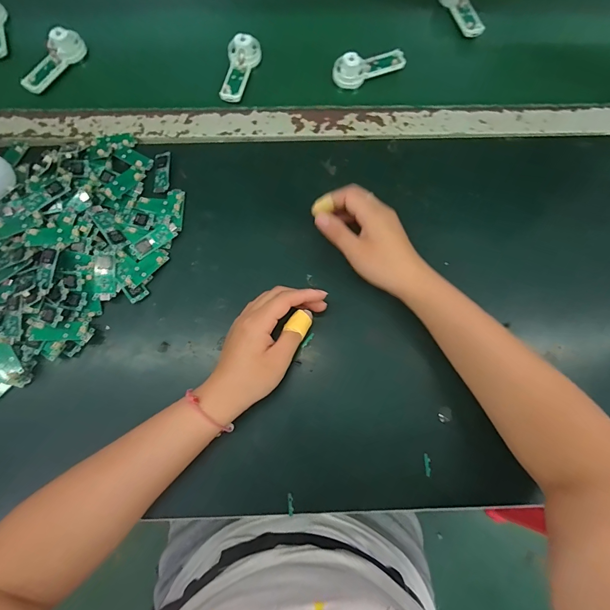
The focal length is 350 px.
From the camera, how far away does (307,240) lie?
1.272 ft

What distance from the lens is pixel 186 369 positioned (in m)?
0.38

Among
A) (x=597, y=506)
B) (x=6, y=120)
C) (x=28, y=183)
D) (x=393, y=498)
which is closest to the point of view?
(x=597, y=506)

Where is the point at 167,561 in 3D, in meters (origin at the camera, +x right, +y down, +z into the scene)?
(-0.169, 0.311, 0.445)

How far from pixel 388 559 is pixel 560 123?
1.823 ft

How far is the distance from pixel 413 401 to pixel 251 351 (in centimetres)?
17.4

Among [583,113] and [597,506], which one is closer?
[597,506]

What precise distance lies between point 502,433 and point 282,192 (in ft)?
1.06

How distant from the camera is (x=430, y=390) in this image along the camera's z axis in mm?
352

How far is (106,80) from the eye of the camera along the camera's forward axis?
46.1 centimetres

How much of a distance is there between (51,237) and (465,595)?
3.822 feet

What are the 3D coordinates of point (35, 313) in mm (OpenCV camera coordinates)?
(-260, 7, 340)

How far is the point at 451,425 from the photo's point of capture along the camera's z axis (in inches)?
13.43

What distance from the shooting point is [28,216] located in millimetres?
348

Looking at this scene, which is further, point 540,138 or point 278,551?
point 540,138

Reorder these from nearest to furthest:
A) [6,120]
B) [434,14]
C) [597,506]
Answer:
1. [597,506]
2. [6,120]
3. [434,14]

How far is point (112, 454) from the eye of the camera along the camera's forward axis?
0.966 feet

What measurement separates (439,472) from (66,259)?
417 millimetres

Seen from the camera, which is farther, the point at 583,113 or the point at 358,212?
the point at 583,113

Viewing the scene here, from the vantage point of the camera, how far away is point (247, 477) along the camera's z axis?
34.1 centimetres

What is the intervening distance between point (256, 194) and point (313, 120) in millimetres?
123

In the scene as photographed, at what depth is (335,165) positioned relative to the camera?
1.331ft

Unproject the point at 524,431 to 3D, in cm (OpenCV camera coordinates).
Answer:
(18.4, 10.5, 29.7)
